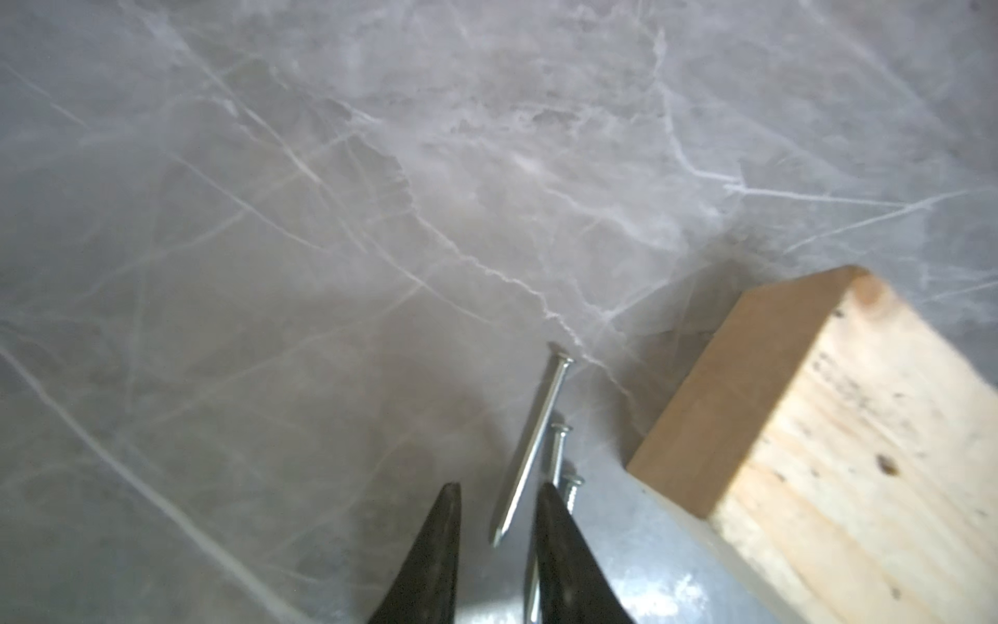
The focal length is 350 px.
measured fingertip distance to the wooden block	8.2 centimetres
